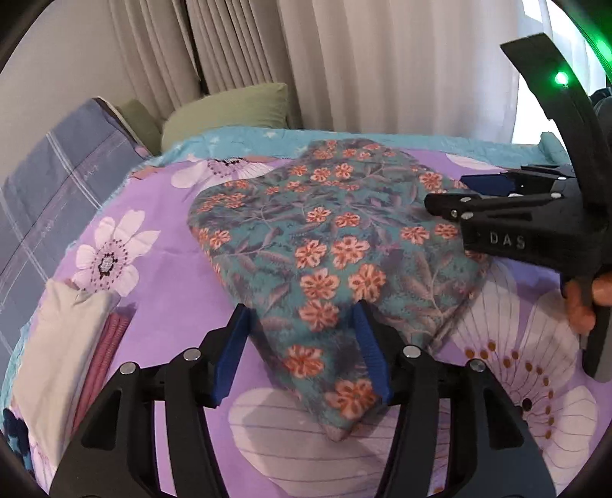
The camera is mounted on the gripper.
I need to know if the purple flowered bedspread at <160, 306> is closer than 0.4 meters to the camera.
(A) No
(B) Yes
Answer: B
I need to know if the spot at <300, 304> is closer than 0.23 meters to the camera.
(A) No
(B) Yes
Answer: B
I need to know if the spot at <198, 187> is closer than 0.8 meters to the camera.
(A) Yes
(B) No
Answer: A
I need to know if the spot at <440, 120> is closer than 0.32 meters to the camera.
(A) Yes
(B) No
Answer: B
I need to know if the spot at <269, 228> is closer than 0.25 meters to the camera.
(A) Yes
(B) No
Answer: A
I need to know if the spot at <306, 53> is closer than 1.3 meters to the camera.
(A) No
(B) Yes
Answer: B
